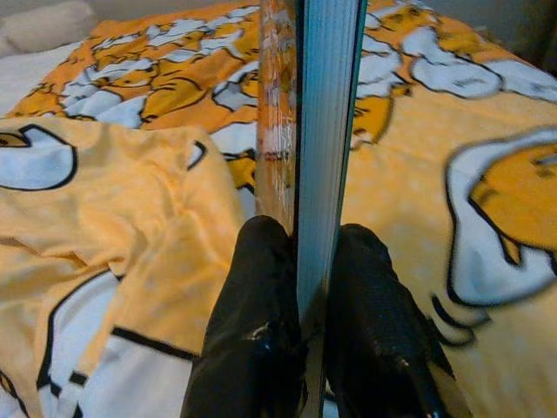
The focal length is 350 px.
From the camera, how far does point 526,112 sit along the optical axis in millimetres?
392

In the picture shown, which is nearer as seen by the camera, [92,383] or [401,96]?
[92,383]

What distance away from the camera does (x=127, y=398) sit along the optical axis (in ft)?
0.700

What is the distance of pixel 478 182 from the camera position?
325 mm

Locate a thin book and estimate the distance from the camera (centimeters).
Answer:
[307,148], 6.7 centimeters

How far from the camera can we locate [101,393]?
21.6 centimetres

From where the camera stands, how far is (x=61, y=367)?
0.765 ft

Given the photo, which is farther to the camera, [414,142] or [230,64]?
[230,64]

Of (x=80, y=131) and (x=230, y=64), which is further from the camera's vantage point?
(x=230, y=64)

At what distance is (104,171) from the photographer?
40.3 cm

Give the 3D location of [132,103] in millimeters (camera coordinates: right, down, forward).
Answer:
(-234, -166, 571)

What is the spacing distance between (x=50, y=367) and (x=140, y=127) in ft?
1.218

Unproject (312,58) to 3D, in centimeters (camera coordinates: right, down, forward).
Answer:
(0.6, -2.6, 6.2)

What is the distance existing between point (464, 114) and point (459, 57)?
18.2 centimetres

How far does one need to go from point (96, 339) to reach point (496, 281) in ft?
0.934

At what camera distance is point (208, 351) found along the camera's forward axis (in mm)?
62

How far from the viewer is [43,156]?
1.283 feet

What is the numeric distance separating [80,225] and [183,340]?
0.560 ft
